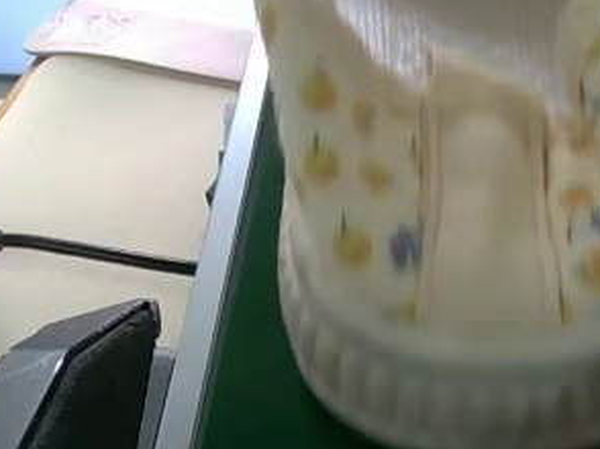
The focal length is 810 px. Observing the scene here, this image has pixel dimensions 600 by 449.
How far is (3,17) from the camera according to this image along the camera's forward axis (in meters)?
0.404

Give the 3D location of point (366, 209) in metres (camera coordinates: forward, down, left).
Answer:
(0.103, -0.002, -0.009)

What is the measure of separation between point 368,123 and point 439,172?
0.036 ft

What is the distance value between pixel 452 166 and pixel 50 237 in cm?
15.9

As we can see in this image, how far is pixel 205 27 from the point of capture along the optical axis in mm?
279

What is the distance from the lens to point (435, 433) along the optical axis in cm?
10.3

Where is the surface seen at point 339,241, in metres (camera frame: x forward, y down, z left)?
(0.104, 0.002, -0.005)

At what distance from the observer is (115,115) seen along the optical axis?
10.41 inches

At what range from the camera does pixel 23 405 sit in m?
0.071

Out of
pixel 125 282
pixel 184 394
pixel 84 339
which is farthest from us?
pixel 125 282

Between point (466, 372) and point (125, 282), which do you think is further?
point (125, 282)

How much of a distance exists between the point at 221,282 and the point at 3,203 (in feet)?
0.449

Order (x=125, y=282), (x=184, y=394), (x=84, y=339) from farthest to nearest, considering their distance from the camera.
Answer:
(x=125, y=282)
(x=184, y=394)
(x=84, y=339)

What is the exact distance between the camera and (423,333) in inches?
3.96

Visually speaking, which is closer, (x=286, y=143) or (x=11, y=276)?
(x=286, y=143)

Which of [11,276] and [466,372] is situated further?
[11,276]

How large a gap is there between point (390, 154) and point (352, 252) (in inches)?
0.53

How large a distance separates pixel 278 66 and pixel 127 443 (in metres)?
0.051

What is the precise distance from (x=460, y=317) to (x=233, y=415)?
0.136 ft

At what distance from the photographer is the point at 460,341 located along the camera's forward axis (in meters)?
0.099

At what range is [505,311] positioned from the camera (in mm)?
98

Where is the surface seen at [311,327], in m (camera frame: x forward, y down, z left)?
(0.110, 0.014, -0.002)

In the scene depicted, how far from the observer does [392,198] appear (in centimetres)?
10.3
